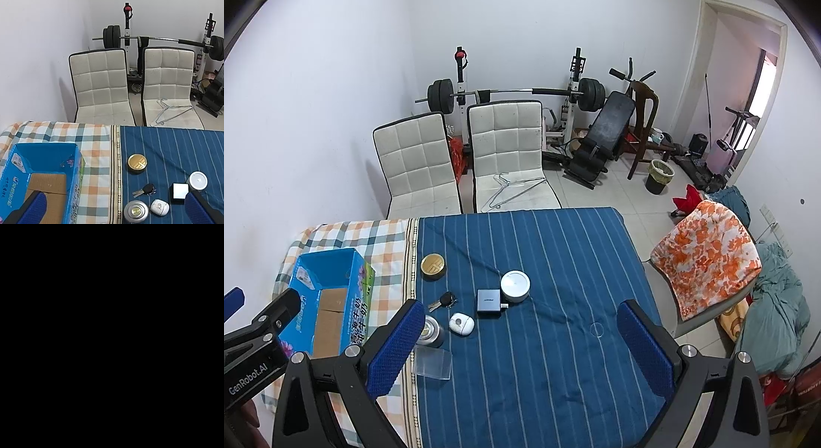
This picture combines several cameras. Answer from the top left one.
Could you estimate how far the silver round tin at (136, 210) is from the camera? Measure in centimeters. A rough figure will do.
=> 39cm.
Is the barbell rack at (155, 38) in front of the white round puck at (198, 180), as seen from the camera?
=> No.
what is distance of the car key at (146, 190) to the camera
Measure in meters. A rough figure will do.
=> 0.47m.
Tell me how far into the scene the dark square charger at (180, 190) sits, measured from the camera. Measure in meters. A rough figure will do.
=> 0.45m.
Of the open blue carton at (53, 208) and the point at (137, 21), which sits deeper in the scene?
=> The point at (137, 21).
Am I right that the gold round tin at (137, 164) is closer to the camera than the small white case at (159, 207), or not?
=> No.
